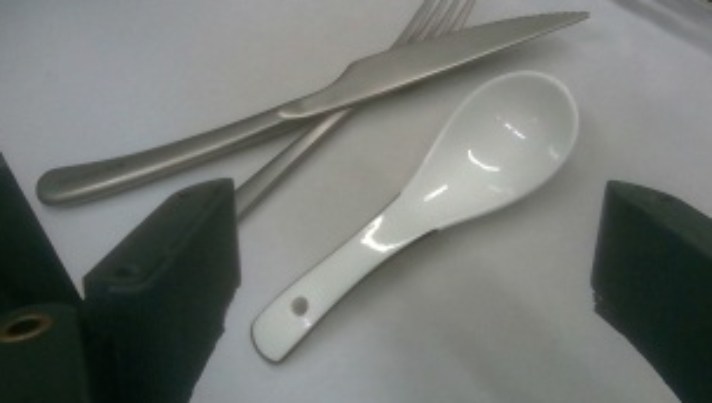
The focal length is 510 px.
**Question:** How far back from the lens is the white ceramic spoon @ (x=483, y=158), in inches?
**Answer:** roughly 6.9 inches

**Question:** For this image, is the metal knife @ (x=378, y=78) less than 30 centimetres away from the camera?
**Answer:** yes

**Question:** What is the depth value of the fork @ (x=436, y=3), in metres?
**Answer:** roughly 0.229 metres

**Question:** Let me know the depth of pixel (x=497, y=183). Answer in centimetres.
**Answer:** roughly 17.2 centimetres

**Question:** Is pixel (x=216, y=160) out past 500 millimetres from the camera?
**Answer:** no

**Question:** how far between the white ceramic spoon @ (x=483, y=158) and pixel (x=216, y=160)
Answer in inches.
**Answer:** roughly 4.2 inches

